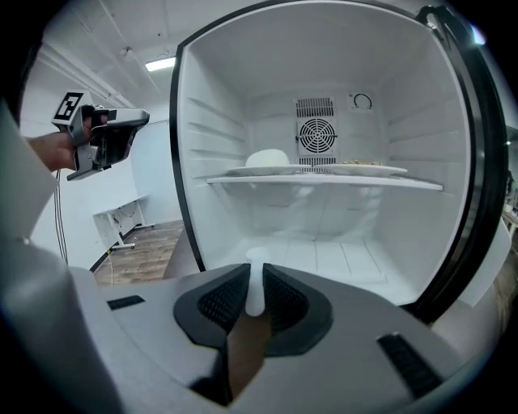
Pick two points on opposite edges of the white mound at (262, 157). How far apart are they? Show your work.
Actual size: about 7.0 cm
Edge pixels: (247, 158), (287, 157)
Apparent size = sqrt((287 - 247)^2 + (158 - 157)^2) = 40 px
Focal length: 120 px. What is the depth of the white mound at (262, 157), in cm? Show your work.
Depth = focal length * actual size / apparent size = 120 * 7.0 / 40 = 21.0 cm
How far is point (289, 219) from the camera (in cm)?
33.3
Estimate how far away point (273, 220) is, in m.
0.350
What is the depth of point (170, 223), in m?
2.531
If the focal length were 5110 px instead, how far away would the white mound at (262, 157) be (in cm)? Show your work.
Depth = focal length * actual size / apparent size = 5110 * 7.0 / 40 = 894.2 cm
